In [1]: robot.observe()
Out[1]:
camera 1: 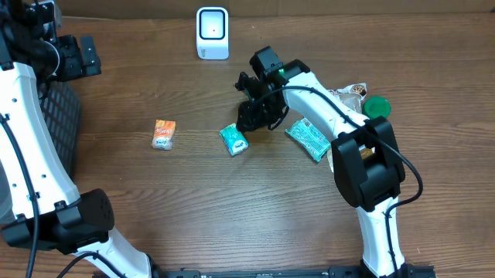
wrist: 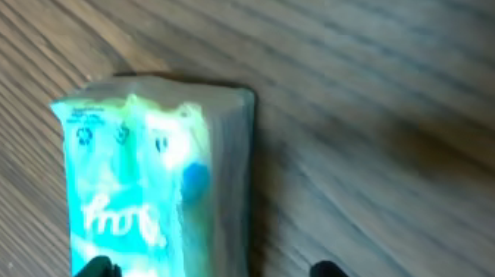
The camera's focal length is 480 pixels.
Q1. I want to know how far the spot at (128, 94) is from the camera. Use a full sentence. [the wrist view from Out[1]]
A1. Measured from the camera, the spot at (128, 94) is 0.117 meters away.

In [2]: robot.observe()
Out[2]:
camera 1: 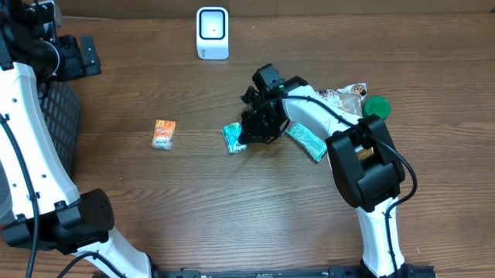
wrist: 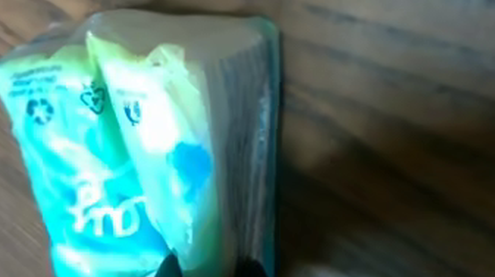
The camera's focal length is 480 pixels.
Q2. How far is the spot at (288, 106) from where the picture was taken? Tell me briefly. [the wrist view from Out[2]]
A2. The depth of the spot at (288, 106) is 0.085 meters.

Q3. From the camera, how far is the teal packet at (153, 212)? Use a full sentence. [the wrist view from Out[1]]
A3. The scene depth at the teal packet at (153, 212) is 0.115 meters.

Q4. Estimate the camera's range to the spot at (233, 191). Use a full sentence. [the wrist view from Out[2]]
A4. The spot at (233, 191) has a depth from the camera of 0.078 meters.

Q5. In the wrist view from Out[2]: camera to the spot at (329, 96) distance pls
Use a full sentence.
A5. Relative to the camera, the spot at (329, 96) sits at a depth of 0.080 meters.

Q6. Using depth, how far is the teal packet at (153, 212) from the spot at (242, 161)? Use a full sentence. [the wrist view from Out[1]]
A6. As the crow flies, the teal packet at (153, 212) to the spot at (242, 161) is 0.028 meters.

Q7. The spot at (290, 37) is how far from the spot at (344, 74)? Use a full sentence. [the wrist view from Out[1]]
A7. In the real scene, the spot at (344, 74) and the spot at (290, 37) are separated by 0.016 meters, point to point.

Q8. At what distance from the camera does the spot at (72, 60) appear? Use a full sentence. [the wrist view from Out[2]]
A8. Relative to the camera, the spot at (72, 60) sits at a depth of 0.081 meters.

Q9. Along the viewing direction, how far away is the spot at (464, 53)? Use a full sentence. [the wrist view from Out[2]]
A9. The camera's distance to the spot at (464, 53) comes out to 0.066 meters.

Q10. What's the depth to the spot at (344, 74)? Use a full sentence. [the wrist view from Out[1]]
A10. Seen from the camera, the spot at (344, 74) lies at a depth of 0.116 meters.

